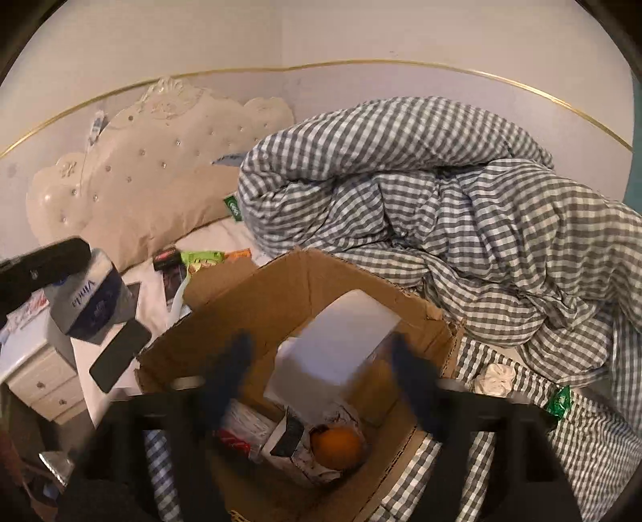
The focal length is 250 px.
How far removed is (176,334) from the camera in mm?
236

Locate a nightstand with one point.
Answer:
(36, 370)

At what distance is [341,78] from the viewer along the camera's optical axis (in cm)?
108.5

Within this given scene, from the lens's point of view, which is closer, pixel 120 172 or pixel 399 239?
pixel 399 239

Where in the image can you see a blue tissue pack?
[90, 305]

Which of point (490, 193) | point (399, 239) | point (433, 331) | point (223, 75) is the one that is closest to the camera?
point (433, 331)

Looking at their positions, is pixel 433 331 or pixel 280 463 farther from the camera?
pixel 433 331

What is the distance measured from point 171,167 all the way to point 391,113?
1024 millimetres

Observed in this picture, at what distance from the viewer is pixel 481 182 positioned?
342 millimetres

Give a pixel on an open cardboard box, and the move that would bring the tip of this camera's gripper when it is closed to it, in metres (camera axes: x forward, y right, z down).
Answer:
[261,297], offset (0.201, -0.083, 0.002)

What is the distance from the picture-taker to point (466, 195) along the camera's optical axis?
14.54 inches

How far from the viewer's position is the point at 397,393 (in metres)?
0.315

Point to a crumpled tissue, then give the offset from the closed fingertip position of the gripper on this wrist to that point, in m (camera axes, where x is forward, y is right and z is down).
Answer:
[496,380], offset (0.153, 0.266, 0.133)

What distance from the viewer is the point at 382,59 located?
89.3 cm

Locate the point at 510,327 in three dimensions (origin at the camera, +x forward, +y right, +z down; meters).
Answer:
(0.332, 0.329, 0.100)

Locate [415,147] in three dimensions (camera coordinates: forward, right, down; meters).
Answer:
(0.332, 0.145, -0.188)

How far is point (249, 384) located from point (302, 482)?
0.176 m

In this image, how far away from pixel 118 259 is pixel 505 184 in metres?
0.875

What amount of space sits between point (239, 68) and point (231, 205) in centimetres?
103.6

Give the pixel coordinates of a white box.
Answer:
(345, 341)

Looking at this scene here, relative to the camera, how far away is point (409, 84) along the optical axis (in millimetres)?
901

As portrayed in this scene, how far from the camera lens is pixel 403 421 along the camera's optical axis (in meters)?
0.197
